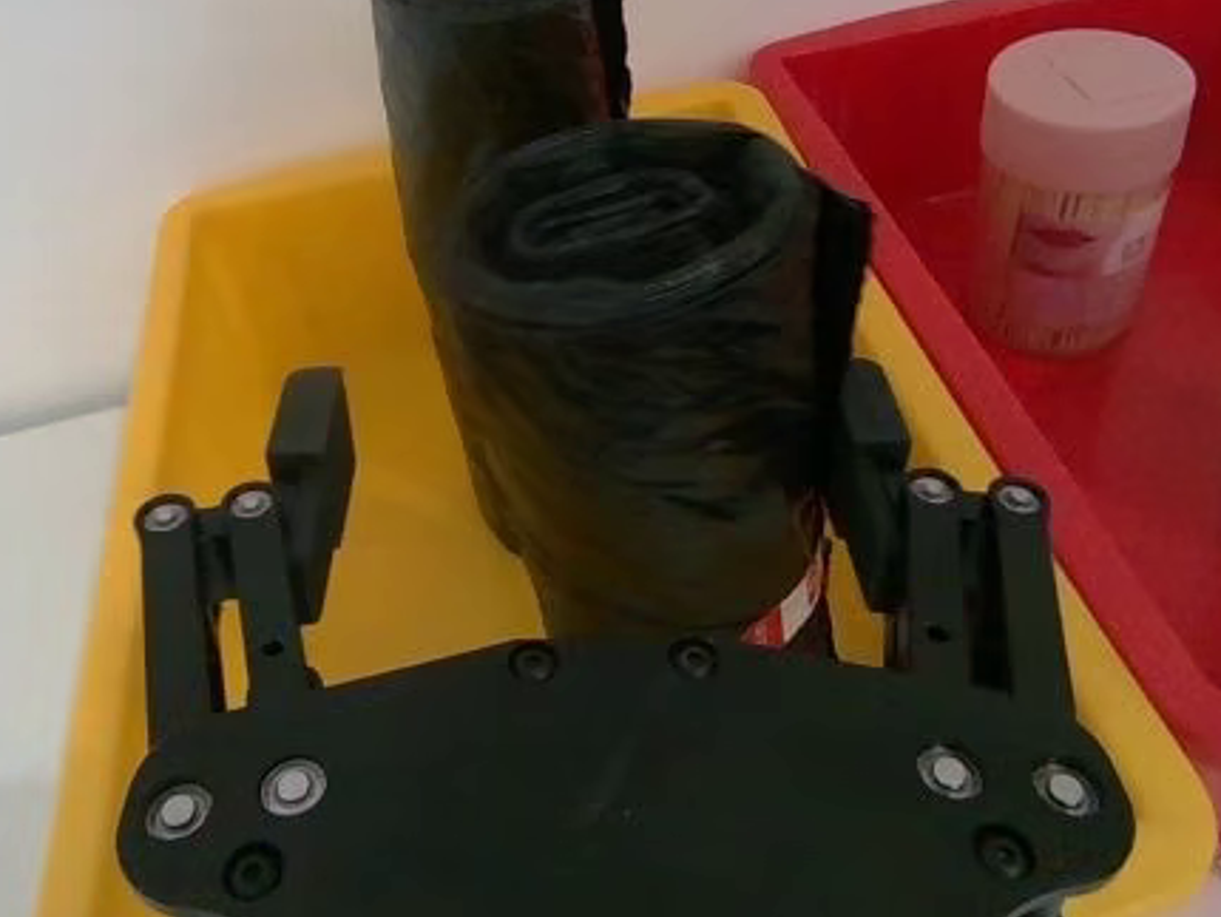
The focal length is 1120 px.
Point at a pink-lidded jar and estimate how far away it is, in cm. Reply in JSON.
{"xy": [1086, 106], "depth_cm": 29.2}
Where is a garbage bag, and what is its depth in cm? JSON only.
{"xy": [708, 276], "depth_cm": 13.1}
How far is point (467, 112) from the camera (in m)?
0.210
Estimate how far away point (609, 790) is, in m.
0.104
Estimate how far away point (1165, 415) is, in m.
0.318
